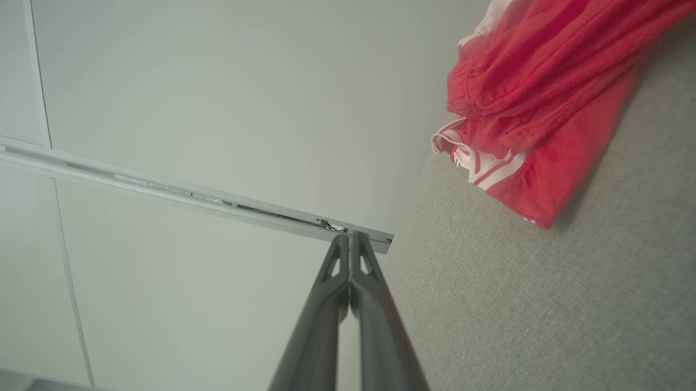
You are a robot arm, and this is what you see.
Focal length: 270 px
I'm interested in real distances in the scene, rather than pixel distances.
Input: Distance between point <290, 97> and point <507, 258> please
Output: 622 millimeters
Input: what depth is point <365, 158> at
Output: 729 millimeters
Input: Where along the depth axis is point <87, 234>, counting from the camera?
Output: 772 millimeters
Input: Give me the range from the camera to point <507, 258>.
Output: 206 millimeters
Input: How far apart are point <87, 234> and point <180, 281> in real space, point to point?
Output: 294 millimeters
